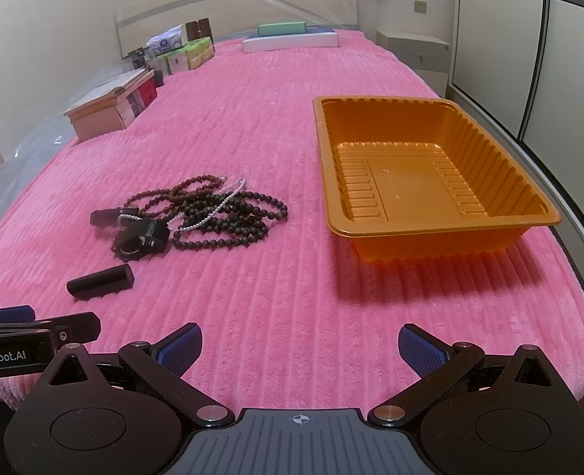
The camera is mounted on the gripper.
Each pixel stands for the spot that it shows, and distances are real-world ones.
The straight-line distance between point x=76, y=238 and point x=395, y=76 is 28.7 inches.
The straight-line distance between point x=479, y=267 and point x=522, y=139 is 55.3 inches.
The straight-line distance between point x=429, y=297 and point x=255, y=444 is 8.3 inches.
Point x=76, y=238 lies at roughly 12.9 inches from the camera.
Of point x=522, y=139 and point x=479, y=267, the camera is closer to point x=479, y=267.
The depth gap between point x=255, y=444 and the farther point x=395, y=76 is 23.0 inches.
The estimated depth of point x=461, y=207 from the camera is 11.5 inches.
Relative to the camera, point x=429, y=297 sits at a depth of 8.7 inches.
